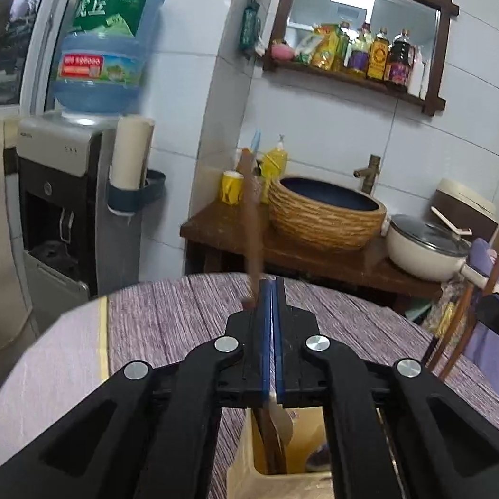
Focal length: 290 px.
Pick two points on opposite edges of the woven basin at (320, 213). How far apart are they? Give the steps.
Actual span ≈ 33.9 cm
Edge pixels: (269, 198), (379, 231)
Span in pixels = √((379 - 269)² + (231 - 198)²) = 115 px
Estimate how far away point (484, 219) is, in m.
0.842
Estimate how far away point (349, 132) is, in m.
1.089
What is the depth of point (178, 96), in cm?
75.4
